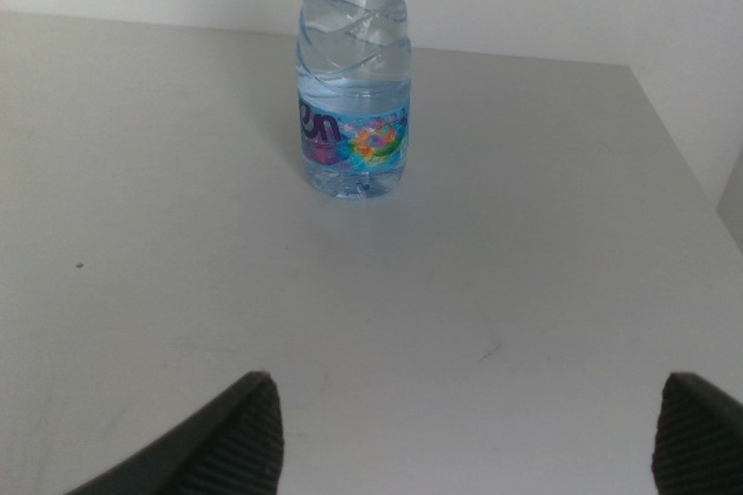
**Question:** left or right of the jaws: the bottle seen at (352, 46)
**Answer:** left

**Question:** If the end effector travels 200 mm straight along where it's pointed, does it stop short of the bottle? Yes or no?
**Answer:** Yes.

